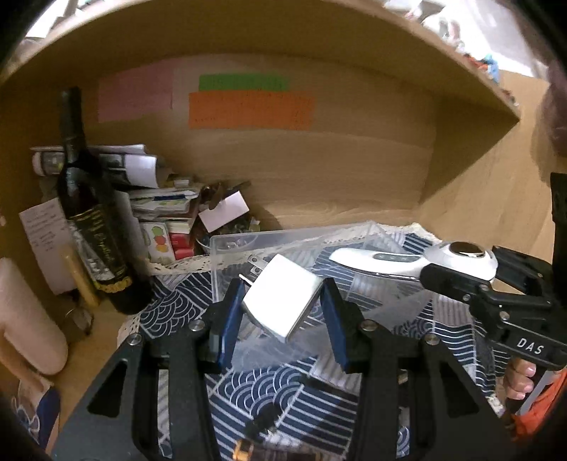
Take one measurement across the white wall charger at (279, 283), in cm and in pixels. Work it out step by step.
True size: about 3.6 cm
Endpoints: (256, 324), (292, 261)
Apparent size = sqrt((292 - 256)^2 + (324 - 261)^2) = 73 px
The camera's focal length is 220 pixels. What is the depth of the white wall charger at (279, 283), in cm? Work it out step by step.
Distance = focal length * true size / apparent size = 220 * 3.6 / 73 = 10.8 cm
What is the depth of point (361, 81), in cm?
30.5
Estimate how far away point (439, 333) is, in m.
0.23
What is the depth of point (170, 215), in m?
0.26
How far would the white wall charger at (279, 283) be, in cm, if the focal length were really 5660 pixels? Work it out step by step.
Distance = focal length * true size / apparent size = 5660 * 3.6 / 73 = 279.1 cm
